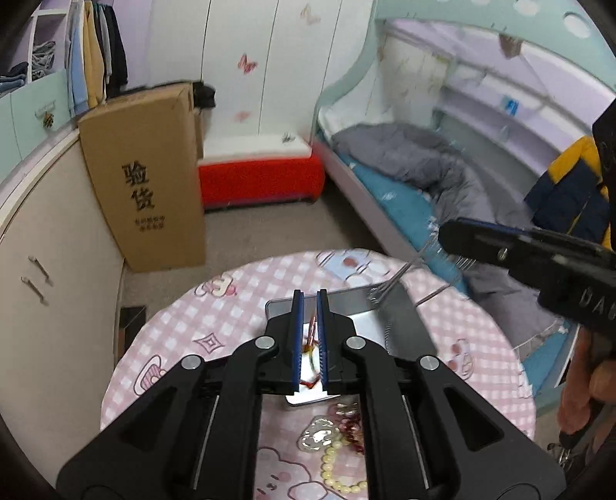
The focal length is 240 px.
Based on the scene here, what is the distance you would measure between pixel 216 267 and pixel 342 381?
1.19m

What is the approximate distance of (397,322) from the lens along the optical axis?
0.24 m

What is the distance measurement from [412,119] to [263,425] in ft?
7.17

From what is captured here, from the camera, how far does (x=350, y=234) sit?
146.9cm

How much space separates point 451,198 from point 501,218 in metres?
0.35

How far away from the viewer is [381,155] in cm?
120.2

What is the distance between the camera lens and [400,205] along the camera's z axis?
1007 millimetres

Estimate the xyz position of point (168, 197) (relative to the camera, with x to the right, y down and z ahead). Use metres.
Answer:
(-0.570, -0.160, 0.832)

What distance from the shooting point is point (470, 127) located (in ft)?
4.87

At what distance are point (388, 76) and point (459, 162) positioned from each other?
100.3cm

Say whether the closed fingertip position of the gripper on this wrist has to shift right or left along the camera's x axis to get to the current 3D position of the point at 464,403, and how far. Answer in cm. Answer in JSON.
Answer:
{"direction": "right", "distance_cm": 4.2}

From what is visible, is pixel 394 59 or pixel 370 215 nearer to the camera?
pixel 370 215

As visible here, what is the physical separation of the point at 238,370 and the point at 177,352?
198 millimetres

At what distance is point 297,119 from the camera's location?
4.890ft

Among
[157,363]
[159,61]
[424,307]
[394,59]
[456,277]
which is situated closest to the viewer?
[157,363]

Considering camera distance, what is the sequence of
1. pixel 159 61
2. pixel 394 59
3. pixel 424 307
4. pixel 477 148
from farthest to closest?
pixel 477 148 → pixel 394 59 → pixel 159 61 → pixel 424 307

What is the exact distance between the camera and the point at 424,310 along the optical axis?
0.29 metres

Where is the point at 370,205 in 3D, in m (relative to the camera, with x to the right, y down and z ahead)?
(0.284, -0.150, 1.081)

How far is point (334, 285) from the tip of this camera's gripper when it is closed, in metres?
0.17

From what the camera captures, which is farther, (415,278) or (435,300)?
(415,278)

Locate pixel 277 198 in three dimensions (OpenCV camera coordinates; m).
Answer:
(-0.204, -0.246, 1.468)

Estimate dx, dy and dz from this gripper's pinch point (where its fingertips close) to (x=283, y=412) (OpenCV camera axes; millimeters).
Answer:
(-25, 133, 50)

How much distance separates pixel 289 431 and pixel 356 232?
1.37 metres

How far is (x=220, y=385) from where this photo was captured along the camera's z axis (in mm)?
64

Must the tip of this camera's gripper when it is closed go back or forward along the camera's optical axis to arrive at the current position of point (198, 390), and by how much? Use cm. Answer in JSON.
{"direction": "back", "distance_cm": 7.3}

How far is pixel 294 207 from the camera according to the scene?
5.169 ft

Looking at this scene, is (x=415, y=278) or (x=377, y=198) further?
(x=377, y=198)
